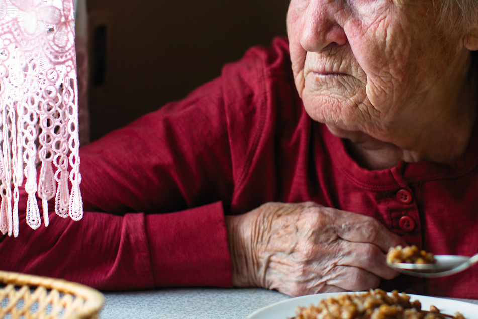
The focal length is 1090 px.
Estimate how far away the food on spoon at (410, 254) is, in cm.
73.9
